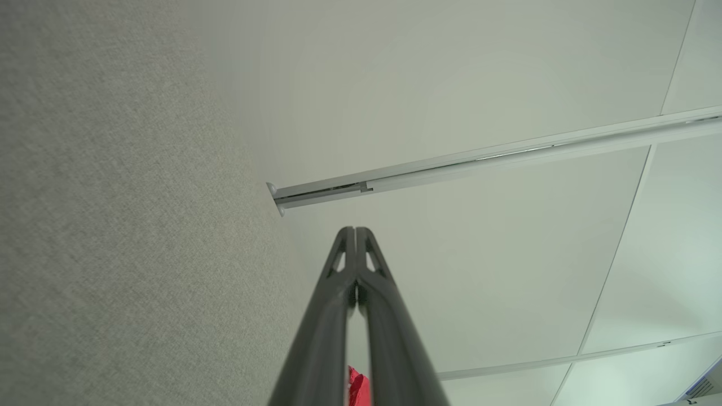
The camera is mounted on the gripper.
**Question:** How much greater is the camera distance to the surface at (x=252, y=244) than to the surface at (x=113, y=318)?
**Answer:** 17 centimeters

**Question:** How much greater is the camera distance to the surface at (x=573, y=234) than to the surface at (x=241, y=84)?
**Answer:** 26 centimeters

**Question:** How much greater is the camera distance to the surface at (x=545, y=357) than to the surface at (x=229, y=383)?
**Answer:** 104 centimeters

**Question:** What depth does the camera see the surface at (x=501, y=237) at?
**Answer:** 87 centimeters

**Question:** What distance separates the surface at (x=545, y=357) from the surface at (x=229, y=383)?
**Answer:** 151 centimeters

**Question:** Estimate the true distance between the surface at (x=113, y=318) and the surface at (x=501, y=237).
**Answer:** 93 centimeters

**Question:** Let me check the distance from the surface at (x=573, y=234) to the surface at (x=252, y=244).
**Answer:** 98 centimeters

